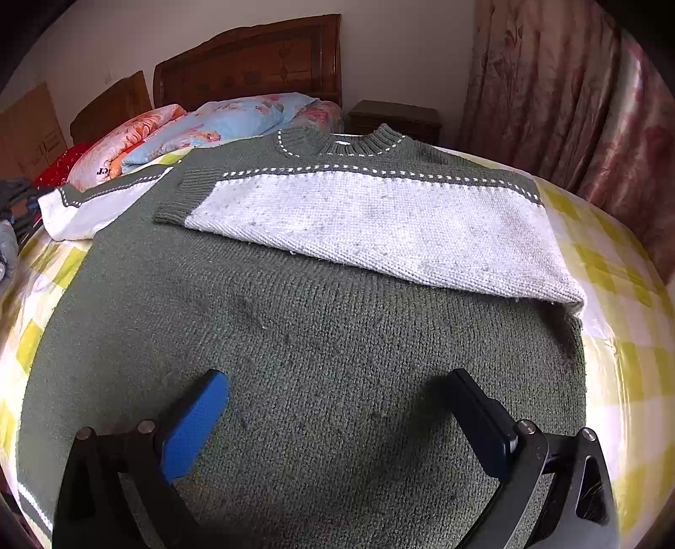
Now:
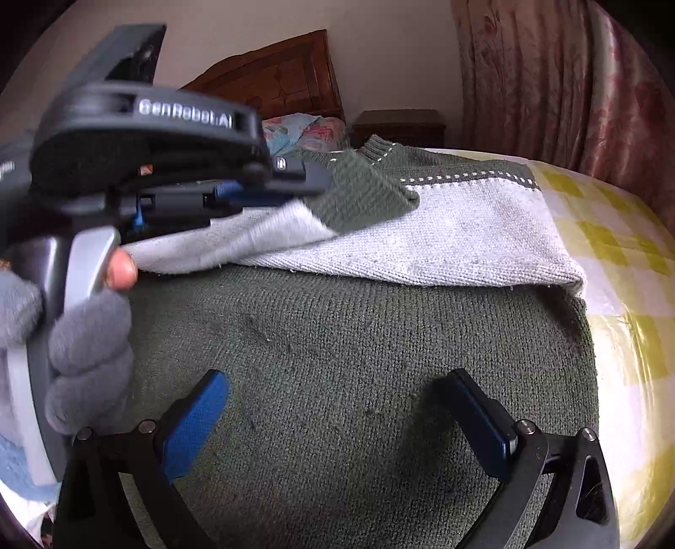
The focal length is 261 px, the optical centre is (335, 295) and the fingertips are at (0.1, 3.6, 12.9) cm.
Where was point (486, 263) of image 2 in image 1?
[496, 272]
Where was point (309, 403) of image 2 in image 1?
[309, 402]
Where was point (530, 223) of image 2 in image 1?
[536, 239]
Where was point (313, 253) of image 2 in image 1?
[317, 236]
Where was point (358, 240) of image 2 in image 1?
[366, 229]
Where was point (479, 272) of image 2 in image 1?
[489, 280]
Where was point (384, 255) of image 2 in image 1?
[393, 249]
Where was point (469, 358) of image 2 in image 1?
[475, 365]
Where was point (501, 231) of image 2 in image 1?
[509, 242]
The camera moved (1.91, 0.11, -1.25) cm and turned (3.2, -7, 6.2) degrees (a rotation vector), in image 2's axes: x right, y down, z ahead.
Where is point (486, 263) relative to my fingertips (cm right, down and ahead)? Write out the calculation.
Match in image 1: (496, 272)
Lens distortion: too large to triangulate
Estimated depth ≈ 12.8 cm
Right of the camera ≈ 8.5 cm
Down from the camera ≈ -1.8 cm
From the fingertips = (right, down, depth) − fingertips = (8.5, -1.8, 12.8) − (0.1, 3.6, 12.9) = (8.4, -5.4, -0.1) cm
If I closed now, would that point be between the fingertips? no
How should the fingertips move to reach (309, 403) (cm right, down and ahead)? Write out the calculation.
Match in image 1: (309, 402)
Lens distortion: small
Corrected for the turn = (309, 402) rotated by (-3.2, 7, -6.2) degrees = (353, 420)
Shift in x = 353 − 309 = 44 px
Pixels from centre = 353 − 335 = 18 px
Depth = (focal length × move right − pixels from centre × move ahead) ÷ shift = (261 × 1.91 − 18 × (-1.25)) ÷ 44 = (498.51 − (-22.5)) ÷ 44 = 521.01 ÷ 44 = 11.8 cm
Right of the camera ≈ -1.3 cm
Down from the camera ≈ 5.3 cm
From the fingertips = (right, down, depth) − fingertips = (-1.3, 5.3, 11.8) − (0.1, 3.6, 12.9) = (-1.4, 1.7, -1.1) cm
If I closed now, would that point be between the fingertips? maybe
